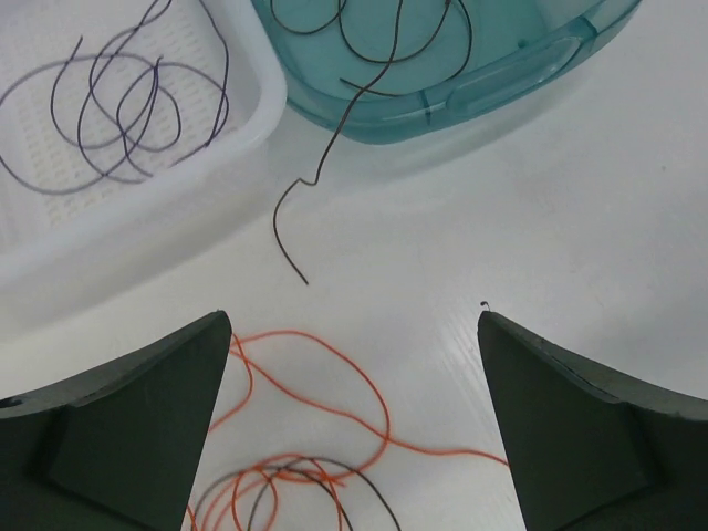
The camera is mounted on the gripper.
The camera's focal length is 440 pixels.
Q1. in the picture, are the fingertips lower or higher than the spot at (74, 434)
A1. higher

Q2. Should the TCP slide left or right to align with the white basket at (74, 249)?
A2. left

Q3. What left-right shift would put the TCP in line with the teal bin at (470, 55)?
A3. right by 8.9 centimetres

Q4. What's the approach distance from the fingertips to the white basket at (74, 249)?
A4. about 7.3 centimetres

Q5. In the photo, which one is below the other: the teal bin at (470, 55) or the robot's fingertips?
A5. the robot's fingertips

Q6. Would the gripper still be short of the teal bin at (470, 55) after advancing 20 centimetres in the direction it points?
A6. yep

